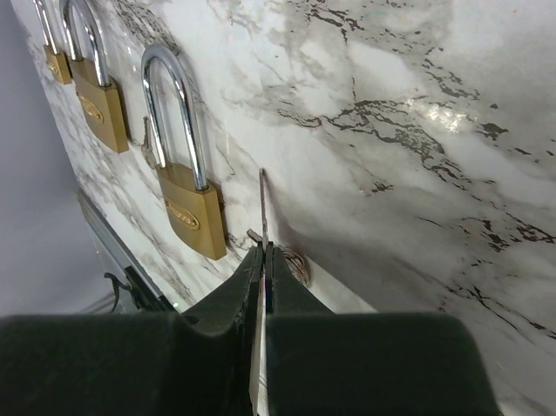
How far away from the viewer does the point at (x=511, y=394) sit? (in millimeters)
approximately 102 millimeters
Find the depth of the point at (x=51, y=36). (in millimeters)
approximately 301 millimeters
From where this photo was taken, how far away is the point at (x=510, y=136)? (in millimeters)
approximately 75 millimeters
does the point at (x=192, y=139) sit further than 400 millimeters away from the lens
no
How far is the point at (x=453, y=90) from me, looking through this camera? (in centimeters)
approximately 8.0 centimeters
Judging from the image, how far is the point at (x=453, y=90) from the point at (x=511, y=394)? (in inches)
approximately 3.6 inches
